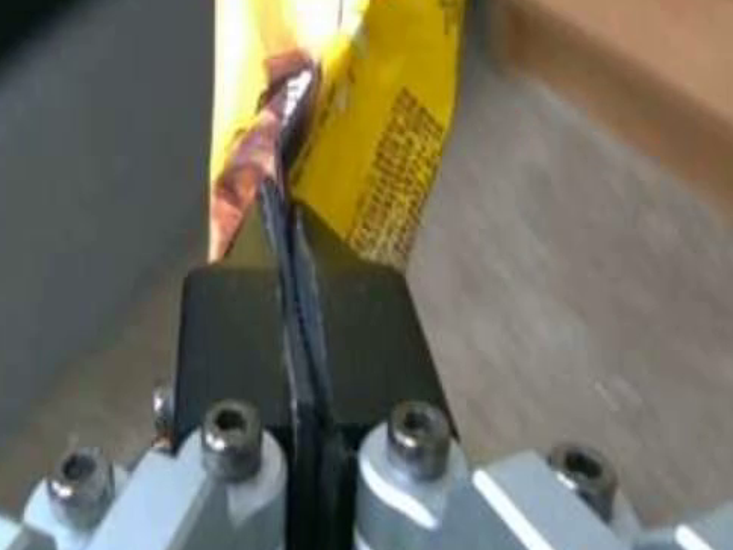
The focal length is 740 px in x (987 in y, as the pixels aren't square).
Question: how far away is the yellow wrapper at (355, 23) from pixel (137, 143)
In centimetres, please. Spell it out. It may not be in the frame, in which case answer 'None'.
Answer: Thirty-one centimetres

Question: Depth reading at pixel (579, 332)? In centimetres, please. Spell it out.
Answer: Forty-three centimetres

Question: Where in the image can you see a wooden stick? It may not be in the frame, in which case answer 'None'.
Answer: None

